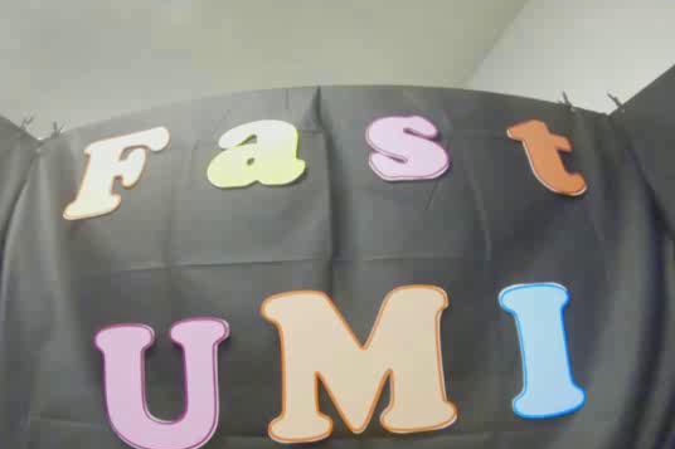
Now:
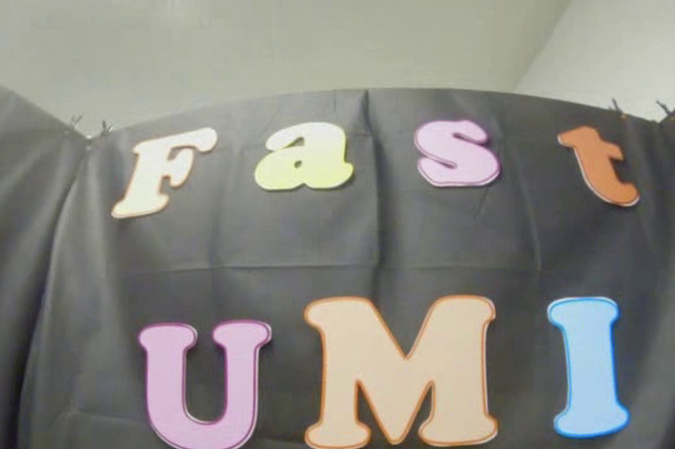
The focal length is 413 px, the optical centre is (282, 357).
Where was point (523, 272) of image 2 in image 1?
[474, 261]
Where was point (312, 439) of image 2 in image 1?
[275, 433]
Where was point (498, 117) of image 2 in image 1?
[448, 112]
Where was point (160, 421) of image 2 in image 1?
[121, 423]
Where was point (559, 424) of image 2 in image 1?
[517, 406]
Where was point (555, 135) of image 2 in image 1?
[505, 128]
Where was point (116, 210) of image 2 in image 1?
[68, 212]
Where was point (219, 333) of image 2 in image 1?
[177, 332]
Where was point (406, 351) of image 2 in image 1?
[363, 342]
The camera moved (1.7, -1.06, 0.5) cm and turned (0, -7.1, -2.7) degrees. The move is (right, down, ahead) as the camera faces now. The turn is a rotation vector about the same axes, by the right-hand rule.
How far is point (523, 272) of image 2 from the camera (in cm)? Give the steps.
Match in image 1: (474, 261)
Lens distortion: too large to triangulate
Depth by eye ≈ 63.6 cm
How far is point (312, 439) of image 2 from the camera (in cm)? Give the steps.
Match in image 1: (275, 433)
Lens distortion: too large to triangulate
Depth by eye ≈ 71.3 cm
